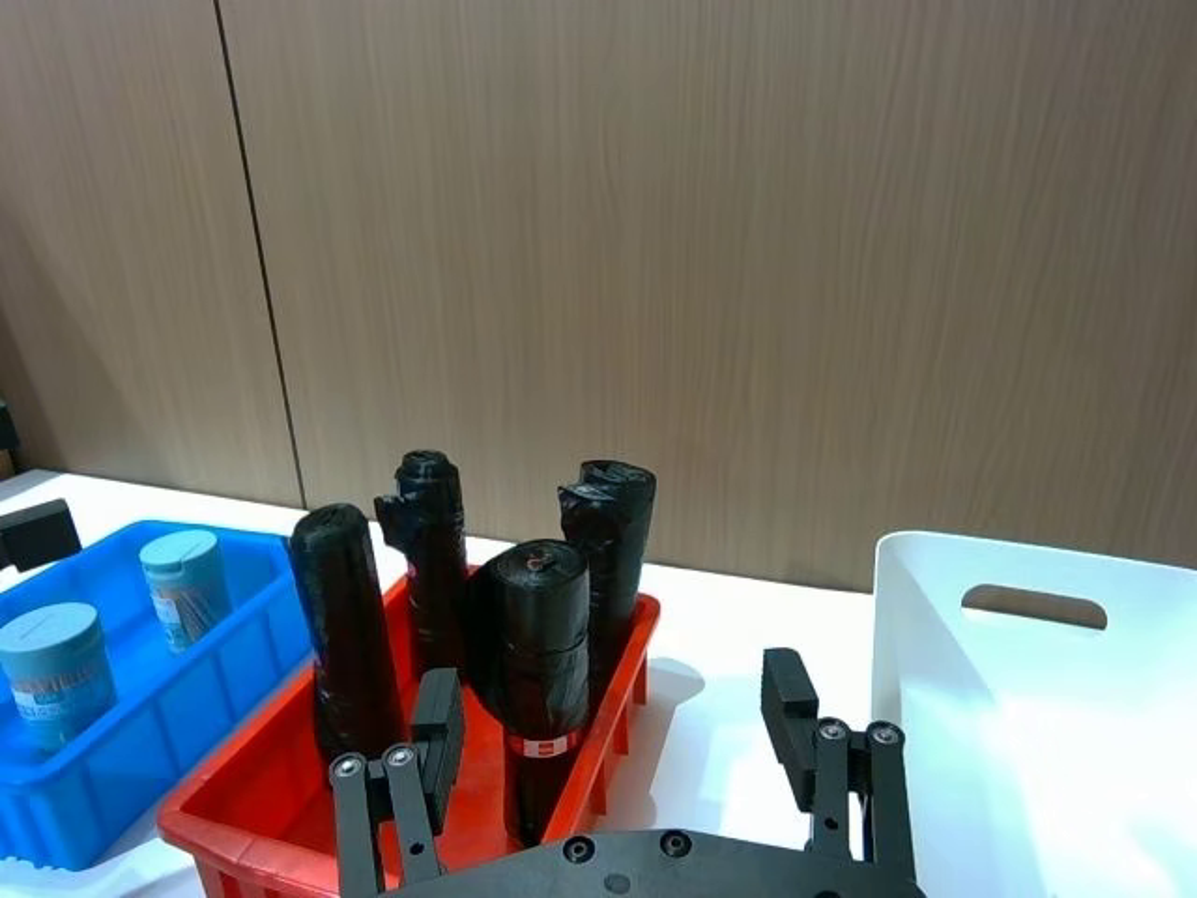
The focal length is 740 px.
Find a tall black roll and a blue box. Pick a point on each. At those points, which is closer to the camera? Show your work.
Tall black roll: pixel (360, 719), depth ≈ 39.4 cm
Blue box: pixel (68, 803), depth ≈ 35.5 cm
Comparison: 35.5 < 39.4
Closer: blue box
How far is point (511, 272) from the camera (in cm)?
60.9
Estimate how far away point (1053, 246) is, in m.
0.485
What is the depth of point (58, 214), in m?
0.729
